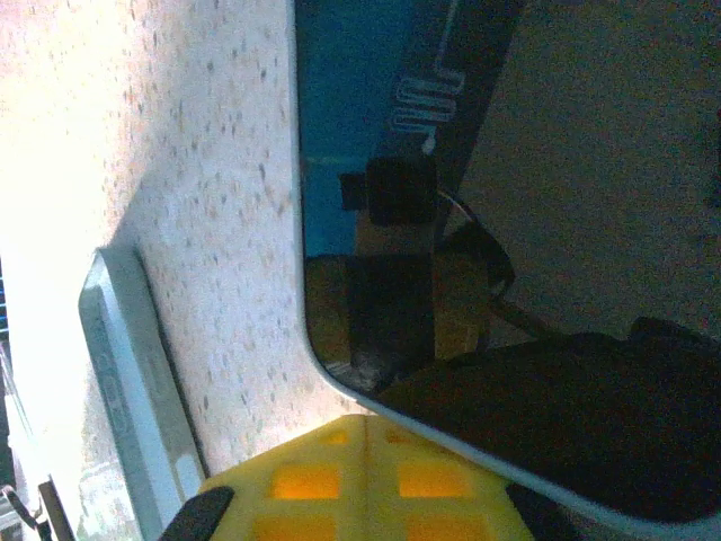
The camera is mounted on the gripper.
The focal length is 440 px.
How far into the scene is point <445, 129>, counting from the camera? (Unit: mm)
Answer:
Approximately 70 mm.
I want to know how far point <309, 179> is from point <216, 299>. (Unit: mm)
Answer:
Approximately 63 mm.
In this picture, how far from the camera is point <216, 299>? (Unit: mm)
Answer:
Approximately 135 mm.
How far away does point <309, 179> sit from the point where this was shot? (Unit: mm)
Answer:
Approximately 90 mm.
